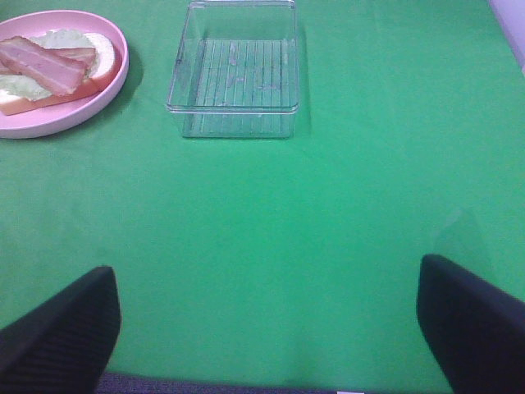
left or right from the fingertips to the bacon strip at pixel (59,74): Left
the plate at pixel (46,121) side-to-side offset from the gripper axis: Left by 215 mm
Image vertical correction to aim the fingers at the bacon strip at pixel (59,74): Up
